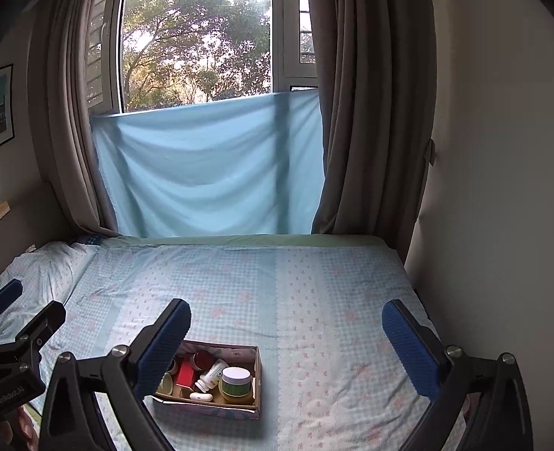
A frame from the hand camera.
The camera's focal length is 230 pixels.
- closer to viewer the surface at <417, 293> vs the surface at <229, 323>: The surface at <229, 323>.
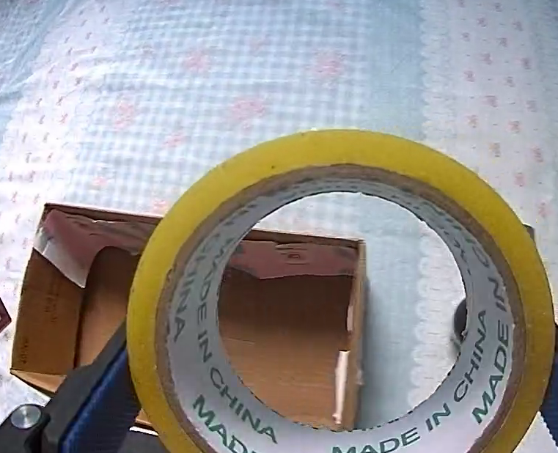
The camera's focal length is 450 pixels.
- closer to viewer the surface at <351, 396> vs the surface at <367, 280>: The surface at <351, 396>.
